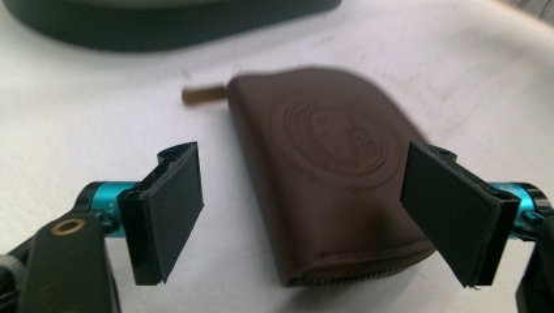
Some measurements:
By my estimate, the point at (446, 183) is 3.1 inches from the camera.
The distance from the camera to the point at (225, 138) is 5.8 inches.
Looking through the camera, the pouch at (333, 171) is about 3.9 inches away.
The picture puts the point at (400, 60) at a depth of 9.5 inches.
